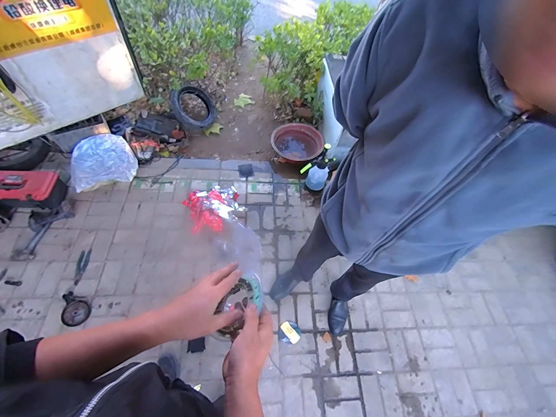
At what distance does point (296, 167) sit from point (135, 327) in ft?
5.17

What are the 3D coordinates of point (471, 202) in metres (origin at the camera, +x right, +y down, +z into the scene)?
(0.290, -0.009, 0.368)

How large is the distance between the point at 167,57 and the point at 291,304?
5.904 ft

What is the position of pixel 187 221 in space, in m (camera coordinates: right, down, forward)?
(-0.569, 0.083, 1.539)

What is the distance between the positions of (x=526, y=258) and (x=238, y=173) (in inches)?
79.01

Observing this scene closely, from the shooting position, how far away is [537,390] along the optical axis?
1231mm

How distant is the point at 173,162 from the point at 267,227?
0.85m

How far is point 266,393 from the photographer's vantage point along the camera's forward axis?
1.15 m

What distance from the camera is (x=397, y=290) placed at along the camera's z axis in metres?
1.45

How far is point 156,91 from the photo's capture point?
1.99 m

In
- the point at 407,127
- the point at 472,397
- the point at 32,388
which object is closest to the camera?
the point at 32,388

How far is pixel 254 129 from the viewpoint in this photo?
203.1cm

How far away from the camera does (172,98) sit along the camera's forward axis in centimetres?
183.6

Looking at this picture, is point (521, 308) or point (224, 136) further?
point (224, 136)

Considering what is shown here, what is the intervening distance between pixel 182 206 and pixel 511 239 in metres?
2.23

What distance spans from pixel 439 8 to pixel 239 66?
2.46m

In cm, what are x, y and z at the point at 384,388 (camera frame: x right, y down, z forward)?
(51.8, 87.9, 120.2)

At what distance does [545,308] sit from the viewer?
56.43 inches

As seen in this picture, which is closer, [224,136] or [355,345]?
[355,345]

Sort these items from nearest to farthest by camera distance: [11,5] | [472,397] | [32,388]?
1. [32,388]
2. [11,5]
3. [472,397]

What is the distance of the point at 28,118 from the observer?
1.26 metres

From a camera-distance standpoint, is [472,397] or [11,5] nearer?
[11,5]

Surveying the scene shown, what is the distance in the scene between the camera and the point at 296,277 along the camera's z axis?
1.33 m
